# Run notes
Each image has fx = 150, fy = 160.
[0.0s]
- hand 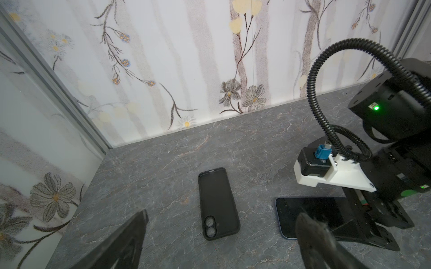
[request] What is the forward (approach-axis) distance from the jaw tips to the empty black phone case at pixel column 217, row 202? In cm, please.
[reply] 17.4 centimeters
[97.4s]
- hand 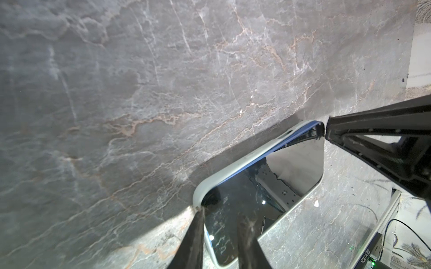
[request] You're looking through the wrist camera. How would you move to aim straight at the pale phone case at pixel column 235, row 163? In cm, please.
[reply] 1.3 centimeters to the right, 1.4 centimeters up
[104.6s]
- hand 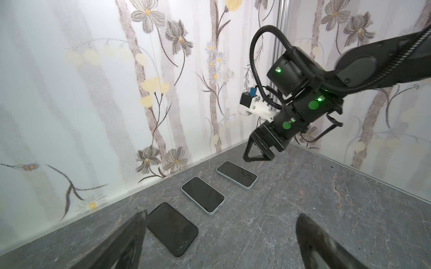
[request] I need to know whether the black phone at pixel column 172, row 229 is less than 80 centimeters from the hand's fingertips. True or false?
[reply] true
